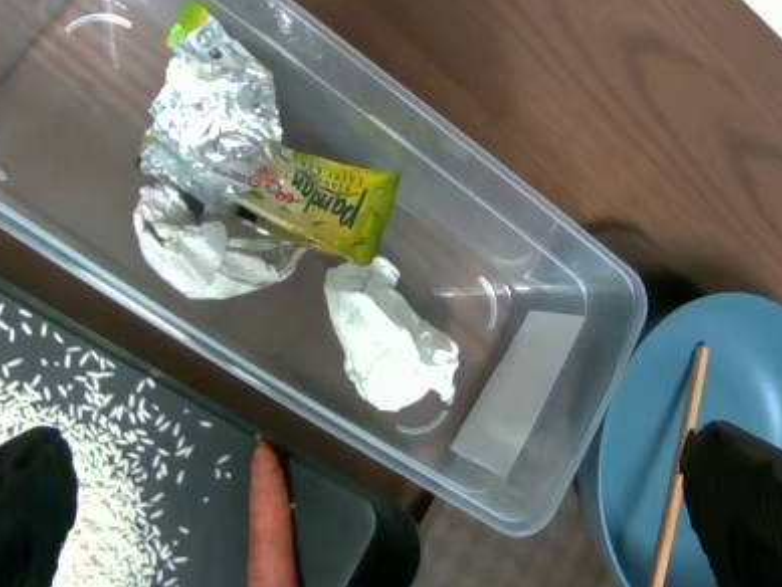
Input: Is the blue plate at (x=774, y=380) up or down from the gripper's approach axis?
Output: down
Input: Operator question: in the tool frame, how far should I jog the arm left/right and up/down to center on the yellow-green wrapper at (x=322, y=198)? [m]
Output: left: 0.025 metres; down: 0.056 metres
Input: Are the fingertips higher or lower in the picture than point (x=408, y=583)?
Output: higher
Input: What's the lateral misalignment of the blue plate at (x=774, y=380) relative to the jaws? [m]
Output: right: 0.267 metres
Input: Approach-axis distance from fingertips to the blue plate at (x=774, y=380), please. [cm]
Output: 27.2 centimetres
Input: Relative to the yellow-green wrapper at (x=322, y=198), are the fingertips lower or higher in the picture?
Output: lower
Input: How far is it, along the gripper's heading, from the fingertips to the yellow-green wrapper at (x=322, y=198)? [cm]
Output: 22.5 centimetres
